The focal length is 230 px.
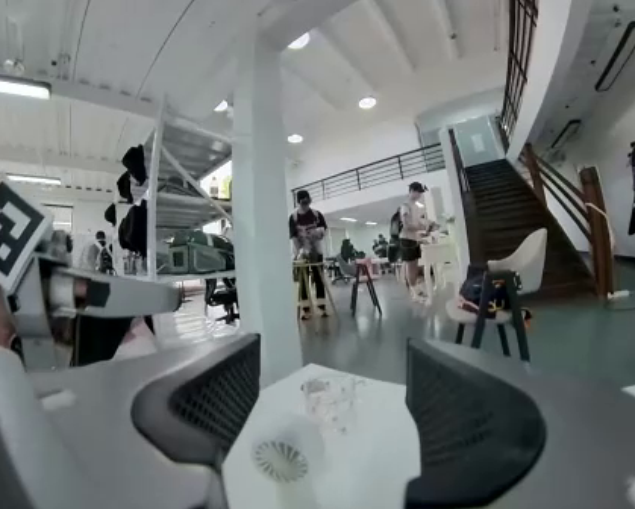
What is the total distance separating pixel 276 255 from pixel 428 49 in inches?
280.83

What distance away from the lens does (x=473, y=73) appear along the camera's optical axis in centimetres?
435.9

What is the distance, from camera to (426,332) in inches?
73.32

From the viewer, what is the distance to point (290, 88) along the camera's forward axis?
5.439m

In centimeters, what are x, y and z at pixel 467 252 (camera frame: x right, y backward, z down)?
(156.5, -211.6, 0.8)

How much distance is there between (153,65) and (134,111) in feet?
1.906

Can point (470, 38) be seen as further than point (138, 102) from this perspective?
Yes

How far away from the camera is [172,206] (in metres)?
1.195

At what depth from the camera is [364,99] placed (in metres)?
5.232

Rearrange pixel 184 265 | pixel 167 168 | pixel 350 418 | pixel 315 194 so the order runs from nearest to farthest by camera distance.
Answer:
pixel 350 418, pixel 184 265, pixel 167 168, pixel 315 194

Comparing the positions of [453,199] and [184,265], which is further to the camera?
[453,199]

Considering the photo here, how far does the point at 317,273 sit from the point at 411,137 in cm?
558.5

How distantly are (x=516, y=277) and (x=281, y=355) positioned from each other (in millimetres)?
1157

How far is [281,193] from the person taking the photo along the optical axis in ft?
4.232

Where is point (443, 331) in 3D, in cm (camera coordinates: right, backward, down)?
(107.5, -179.5, 68.8)

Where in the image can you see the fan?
[284,467]

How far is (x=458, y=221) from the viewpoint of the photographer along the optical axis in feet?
7.069

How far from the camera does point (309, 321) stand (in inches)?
108.84
